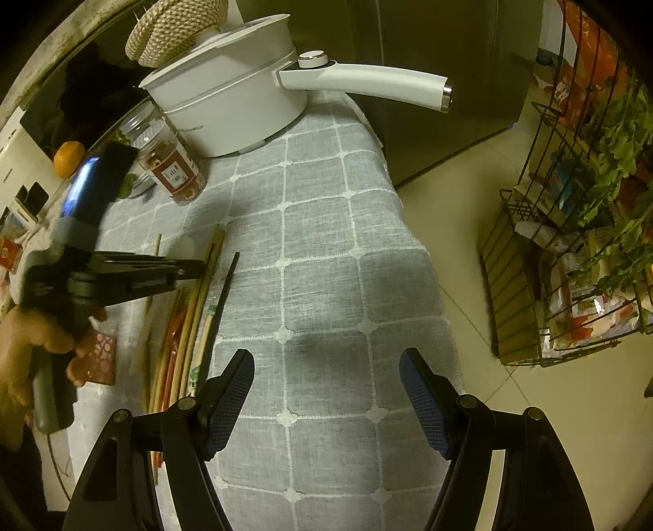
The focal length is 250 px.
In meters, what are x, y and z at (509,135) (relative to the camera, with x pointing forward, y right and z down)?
(0.685, 0.741, -0.619)

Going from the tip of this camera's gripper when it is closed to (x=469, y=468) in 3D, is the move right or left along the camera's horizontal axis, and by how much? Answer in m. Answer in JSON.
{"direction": "right", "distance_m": 0.035}

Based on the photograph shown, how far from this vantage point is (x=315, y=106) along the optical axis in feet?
1.083

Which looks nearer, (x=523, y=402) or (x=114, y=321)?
(x=114, y=321)

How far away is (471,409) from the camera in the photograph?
6.6 cm

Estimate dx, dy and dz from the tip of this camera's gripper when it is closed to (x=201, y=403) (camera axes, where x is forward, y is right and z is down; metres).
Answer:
(-0.061, -0.042, 0.001)

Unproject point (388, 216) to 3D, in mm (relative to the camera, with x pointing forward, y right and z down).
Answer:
(230, 58, -68)

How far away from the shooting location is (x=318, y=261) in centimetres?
22.8

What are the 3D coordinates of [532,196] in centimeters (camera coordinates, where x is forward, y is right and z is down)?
(26.1, 30.2, -13.4)

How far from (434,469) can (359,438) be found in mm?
66

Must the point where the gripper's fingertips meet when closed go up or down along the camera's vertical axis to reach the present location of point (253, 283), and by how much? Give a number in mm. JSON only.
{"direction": "up", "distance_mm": 40}

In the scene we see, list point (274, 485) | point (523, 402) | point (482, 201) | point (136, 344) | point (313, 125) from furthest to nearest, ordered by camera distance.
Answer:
point (482, 201), point (523, 402), point (313, 125), point (136, 344), point (274, 485)

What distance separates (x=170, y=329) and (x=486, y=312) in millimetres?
569

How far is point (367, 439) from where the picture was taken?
0.162 m

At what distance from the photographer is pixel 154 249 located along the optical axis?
274 millimetres

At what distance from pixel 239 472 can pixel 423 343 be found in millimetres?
192

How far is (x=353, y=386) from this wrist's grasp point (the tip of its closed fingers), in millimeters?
68

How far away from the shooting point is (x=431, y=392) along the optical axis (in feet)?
0.256

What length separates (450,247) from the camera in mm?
542

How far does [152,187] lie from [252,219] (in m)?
0.258

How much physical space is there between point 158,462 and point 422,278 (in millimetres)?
325

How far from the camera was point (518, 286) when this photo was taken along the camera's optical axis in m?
0.319

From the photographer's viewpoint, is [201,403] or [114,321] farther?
[114,321]

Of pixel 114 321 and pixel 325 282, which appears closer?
pixel 325 282

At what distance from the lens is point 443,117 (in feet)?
1.540

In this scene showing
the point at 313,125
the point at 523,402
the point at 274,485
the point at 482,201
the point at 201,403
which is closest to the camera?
the point at 201,403

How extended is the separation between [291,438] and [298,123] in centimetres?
39.4
